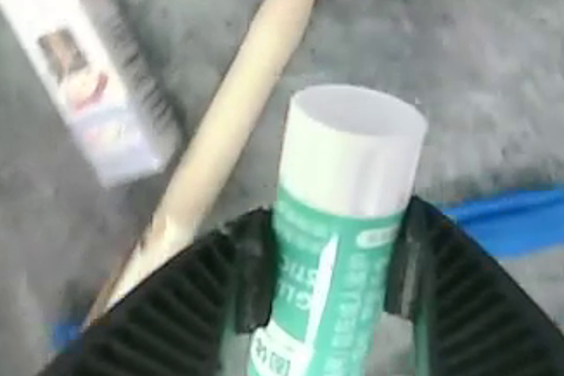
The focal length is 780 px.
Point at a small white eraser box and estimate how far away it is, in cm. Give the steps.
Pixel: (75, 44)
Edges: (35, 69), (123, 23)
Span in pixels = √((123 - 35)² + (69 - 23)²) = 99 px
True span ≈ 2.1 cm
Depth = focal length × true span / span in pixels = 780 × 2.1 / 99 = 16.5 cm
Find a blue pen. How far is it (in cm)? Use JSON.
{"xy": [507, 224], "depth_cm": 18.2}
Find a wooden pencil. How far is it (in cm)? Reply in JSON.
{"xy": [230, 123], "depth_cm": 18.1}
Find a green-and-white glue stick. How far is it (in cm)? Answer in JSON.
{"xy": [327, 279], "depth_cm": 12.4}
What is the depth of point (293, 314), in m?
0.126
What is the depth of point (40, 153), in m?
0.197
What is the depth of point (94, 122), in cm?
17.6
